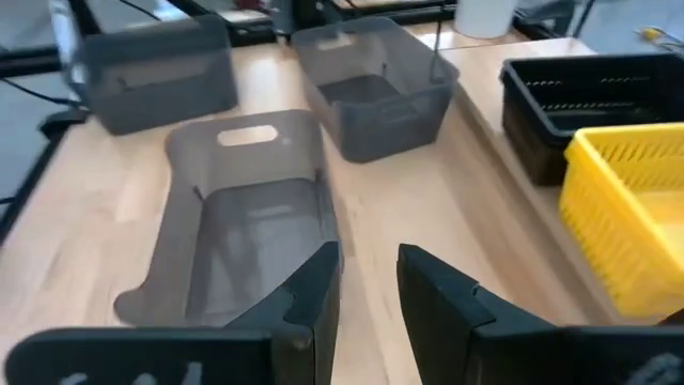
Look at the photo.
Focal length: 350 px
distance left right from fingers to the black basket @ 569,94? 0.211 m to the right
distance left right from fingers to the yellow basket @ 616,209? 0.151 m to the right
fingertips to the black basket @ 569,94, forward component along the gripper's pointing direction only? 0.250 m
Along the approach axis only, how far from the fingertips to the yellow basket @ 616,209? 0.090 m
What vertical correction in the tool frame aligns the tool tip with the black basket @ 569,94? 0.029 m up
